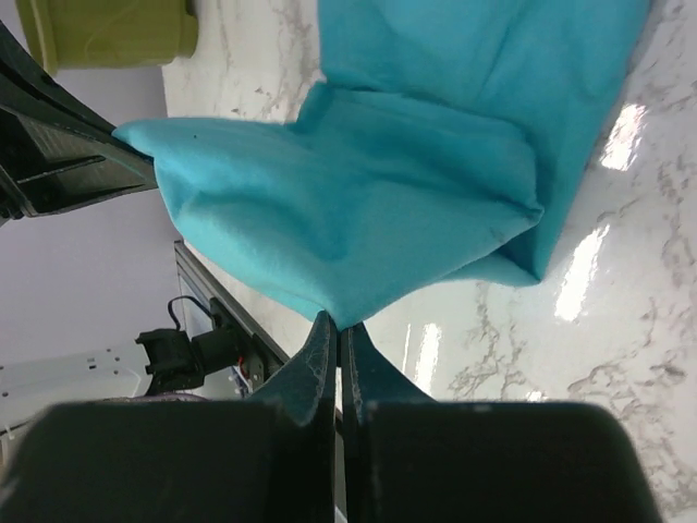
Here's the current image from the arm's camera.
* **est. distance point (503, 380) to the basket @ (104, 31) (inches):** 20.9
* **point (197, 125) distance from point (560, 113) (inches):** 7.2
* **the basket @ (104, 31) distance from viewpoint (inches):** 18.2
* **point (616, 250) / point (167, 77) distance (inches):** 26.9
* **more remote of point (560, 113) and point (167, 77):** point (167, 77)
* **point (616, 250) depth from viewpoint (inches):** 7.8
